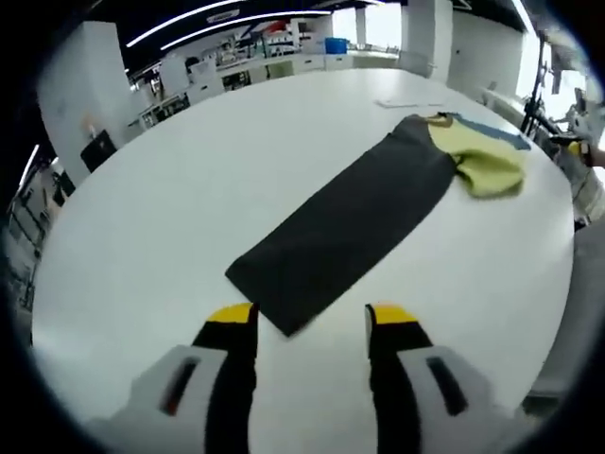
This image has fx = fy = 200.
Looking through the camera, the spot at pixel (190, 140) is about 39cm away.
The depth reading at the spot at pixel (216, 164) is 30cm.
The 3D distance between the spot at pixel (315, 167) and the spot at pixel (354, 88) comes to 46cm.
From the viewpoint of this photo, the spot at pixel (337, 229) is 20cm away.
